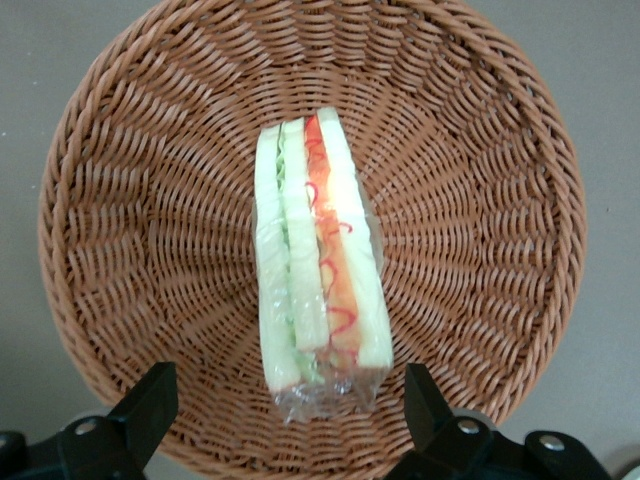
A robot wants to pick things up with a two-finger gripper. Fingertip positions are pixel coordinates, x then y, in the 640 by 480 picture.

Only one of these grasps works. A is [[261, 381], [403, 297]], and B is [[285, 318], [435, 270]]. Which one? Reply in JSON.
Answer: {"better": "A", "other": "finger_hits_object"}

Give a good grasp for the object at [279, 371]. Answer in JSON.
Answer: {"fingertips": [[220, 292], [421, 310]]}

